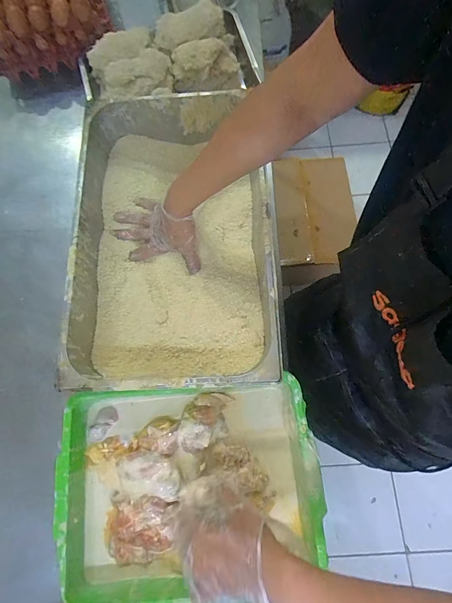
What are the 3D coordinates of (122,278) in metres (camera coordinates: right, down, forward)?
(-0.187, -0.041, 0.601)

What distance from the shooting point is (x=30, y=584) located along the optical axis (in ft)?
1.73

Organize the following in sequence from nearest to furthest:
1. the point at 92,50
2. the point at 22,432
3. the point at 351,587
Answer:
the point at 351,587, the point at 22,432, the point at 92,50

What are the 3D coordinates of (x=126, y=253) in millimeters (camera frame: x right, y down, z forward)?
(-186, -89, 620)

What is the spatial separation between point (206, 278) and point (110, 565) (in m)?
0.45

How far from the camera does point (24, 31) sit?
0.78 meters

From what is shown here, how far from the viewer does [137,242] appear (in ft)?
2.07

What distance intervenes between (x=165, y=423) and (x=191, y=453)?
0.196ft

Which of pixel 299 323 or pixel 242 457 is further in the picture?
pixel 299 323

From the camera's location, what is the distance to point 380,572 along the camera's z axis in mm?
1190

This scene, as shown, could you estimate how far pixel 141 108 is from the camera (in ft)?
2.04

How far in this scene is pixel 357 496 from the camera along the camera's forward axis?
50.34 inches

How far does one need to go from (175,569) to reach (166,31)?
38.93 inches

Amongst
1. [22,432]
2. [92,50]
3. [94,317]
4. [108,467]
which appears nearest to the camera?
[108,467]

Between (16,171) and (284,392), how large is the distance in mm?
781

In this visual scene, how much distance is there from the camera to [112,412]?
1.707 feet

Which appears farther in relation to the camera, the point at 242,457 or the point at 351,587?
the point at 242,457

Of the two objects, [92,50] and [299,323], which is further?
[92,50]

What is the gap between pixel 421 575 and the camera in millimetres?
1174

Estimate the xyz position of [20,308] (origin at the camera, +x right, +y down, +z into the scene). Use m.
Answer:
(-0.412, 0.015, 0.667)

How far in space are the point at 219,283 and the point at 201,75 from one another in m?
0.49

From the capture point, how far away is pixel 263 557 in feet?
1.13

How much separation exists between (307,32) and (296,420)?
6.475 feet
